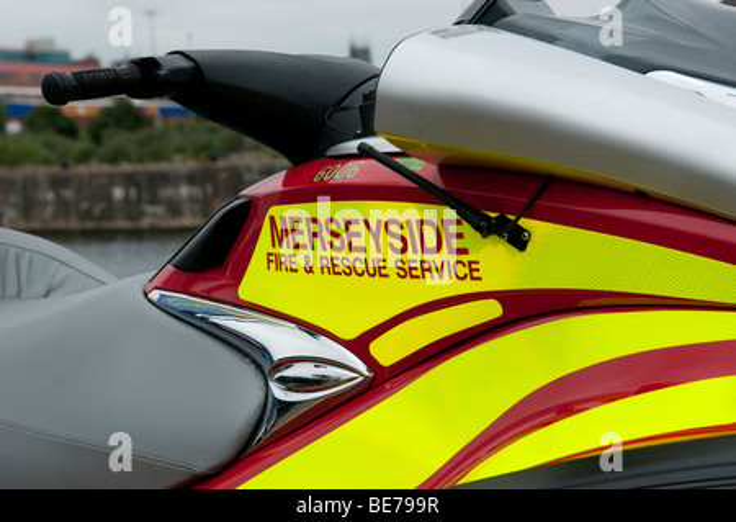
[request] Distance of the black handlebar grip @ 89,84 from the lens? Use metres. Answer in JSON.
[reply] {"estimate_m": 2.016}
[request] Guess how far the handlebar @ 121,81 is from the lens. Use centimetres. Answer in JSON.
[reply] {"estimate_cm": 204.7}
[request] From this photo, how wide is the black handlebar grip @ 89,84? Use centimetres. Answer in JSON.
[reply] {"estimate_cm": 3.6}
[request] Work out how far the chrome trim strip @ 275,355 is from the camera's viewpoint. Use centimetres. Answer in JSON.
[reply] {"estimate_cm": 201.6}
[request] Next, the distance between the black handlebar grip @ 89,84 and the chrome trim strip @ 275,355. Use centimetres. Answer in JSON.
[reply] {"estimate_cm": 42.1}
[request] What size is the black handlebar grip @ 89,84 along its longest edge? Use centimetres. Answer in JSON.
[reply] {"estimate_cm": 12.7}
